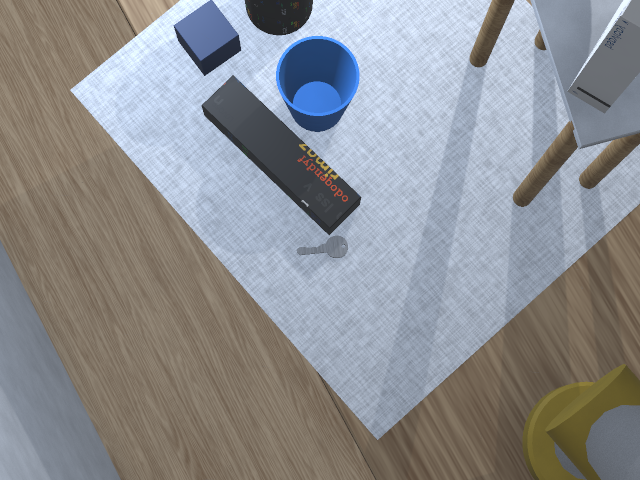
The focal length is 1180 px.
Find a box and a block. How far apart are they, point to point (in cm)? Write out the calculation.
Box: at (281, 155), depth ≈ 118.7 cm
Block: at (207, 37), depth ≈ 119.9 cm
Gap in the image plane ≈ 14.2 cm
Depth gap = 119.9 - 118.7 = 1.2 cm
Distance = √(gap in the image plane² + depth gap²) = √(14.2² + 1.2²) = 14.3 cm
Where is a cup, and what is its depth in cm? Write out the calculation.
Position in the image: (317, 81)
Opposite edges: (300, 40), (339, 119)
Span in the image = √((339 - 300)² + (119 - 40)²) = 88 px
Real span ≈ 8.6 cm
Depth = focal length × real span / span in the image = 1180 × 8.6 / 88 = 115.3 cm
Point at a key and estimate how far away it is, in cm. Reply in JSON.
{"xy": [328, 248], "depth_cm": 120.5}
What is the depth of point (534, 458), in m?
1.139
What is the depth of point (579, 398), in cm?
105.1
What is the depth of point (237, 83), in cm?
120.1
